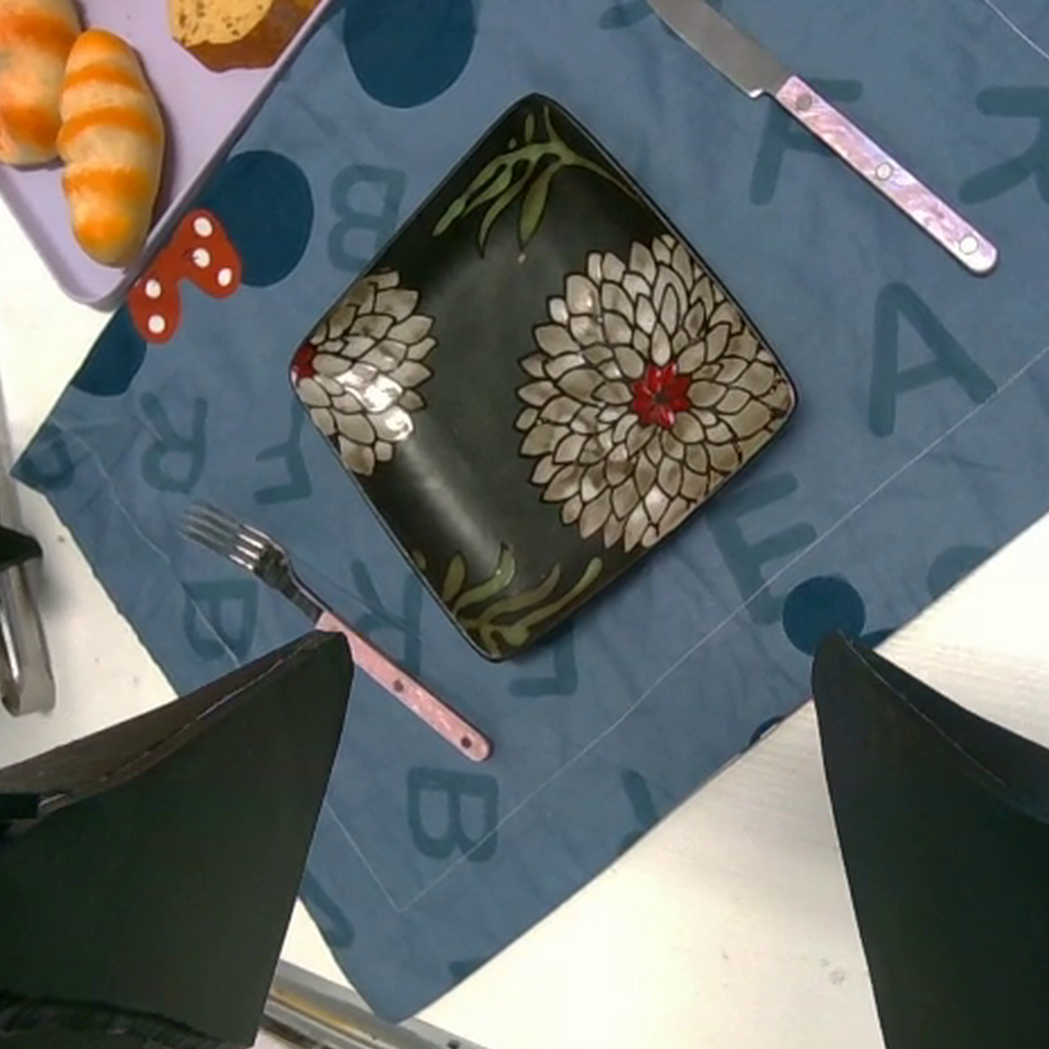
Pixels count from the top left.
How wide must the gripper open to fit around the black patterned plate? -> 19.1 cm or so.
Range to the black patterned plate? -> Depth: 41.1 cm.
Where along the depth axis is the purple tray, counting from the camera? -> Close to 48.6 cm.
